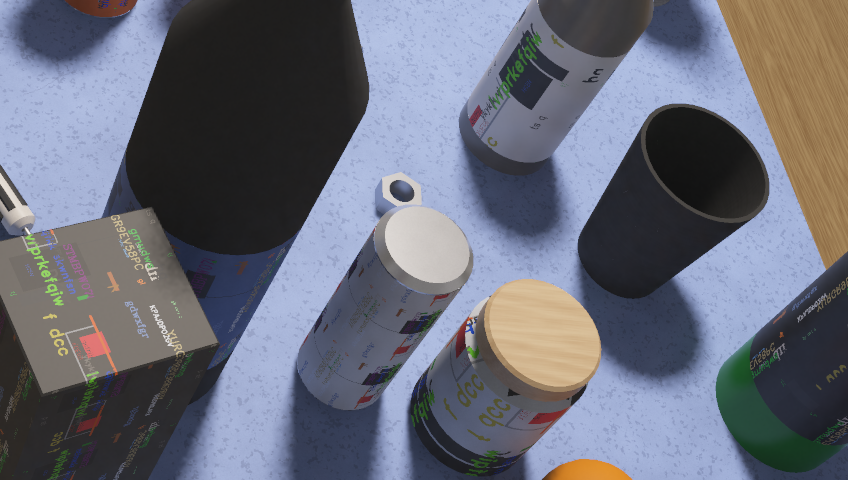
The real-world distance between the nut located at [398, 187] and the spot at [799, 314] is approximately 25.4 centimetres.
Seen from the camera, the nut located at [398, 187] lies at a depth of 88.1 centimetres.
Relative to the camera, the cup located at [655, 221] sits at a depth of 83.7 centimetres.
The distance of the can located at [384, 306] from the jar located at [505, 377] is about 7.3 centimetres.
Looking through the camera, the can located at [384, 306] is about 69.8 centimetres away.
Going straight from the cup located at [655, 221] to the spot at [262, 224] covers 31.0 centimetres.
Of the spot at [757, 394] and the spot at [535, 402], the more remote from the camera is the spot at [757, 394].
